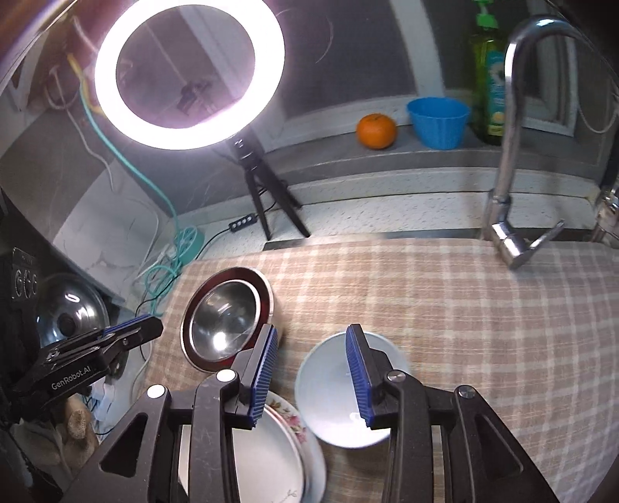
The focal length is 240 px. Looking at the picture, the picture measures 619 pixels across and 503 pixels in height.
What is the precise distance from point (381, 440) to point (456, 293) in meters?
0.192

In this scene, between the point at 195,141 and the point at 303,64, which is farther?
the point at 303,64

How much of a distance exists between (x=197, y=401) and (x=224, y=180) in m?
0.521

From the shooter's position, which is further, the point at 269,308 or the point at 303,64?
the point at 303,64

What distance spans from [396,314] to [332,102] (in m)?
0.433

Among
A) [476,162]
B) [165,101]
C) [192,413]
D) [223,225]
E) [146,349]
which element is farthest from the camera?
[223,225]

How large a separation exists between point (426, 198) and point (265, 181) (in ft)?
0.941

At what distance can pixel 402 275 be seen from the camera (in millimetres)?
296

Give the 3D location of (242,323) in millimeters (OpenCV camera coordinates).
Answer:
(-89, 71, 297)

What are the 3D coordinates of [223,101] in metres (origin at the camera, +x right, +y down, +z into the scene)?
(-0.116, -0.220, 0.244)

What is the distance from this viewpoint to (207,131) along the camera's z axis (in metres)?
0.276

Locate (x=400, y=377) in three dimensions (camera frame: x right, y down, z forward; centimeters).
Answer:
(3.1, 3.8, 7.3)

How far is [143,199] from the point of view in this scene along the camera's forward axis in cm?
55.8

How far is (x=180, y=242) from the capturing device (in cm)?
56.6

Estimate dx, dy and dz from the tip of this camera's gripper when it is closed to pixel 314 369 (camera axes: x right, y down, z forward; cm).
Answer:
(0.2, 6.3, 9.3)

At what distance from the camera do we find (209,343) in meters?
0.278

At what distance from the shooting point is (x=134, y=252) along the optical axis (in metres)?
0.538

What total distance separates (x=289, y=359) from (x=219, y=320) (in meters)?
0.109

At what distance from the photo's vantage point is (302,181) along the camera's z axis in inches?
18.03

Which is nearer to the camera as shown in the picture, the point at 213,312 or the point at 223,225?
the point at 213,312

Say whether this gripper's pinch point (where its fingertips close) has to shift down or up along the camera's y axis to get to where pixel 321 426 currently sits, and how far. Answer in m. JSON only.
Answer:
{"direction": "down", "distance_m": 0.112}

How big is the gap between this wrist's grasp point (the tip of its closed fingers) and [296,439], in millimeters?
149

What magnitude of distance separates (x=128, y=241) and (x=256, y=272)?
50.1cm

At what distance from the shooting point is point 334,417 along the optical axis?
202 mm

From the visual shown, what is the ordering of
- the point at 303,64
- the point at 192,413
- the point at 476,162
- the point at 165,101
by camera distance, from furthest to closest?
the point at 303,64
the point at 476,162
the point at 165,101
the point at 192,413

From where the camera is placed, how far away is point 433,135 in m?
0.306

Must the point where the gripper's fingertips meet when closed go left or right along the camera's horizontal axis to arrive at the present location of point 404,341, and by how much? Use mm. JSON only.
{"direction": "right", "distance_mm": 105}
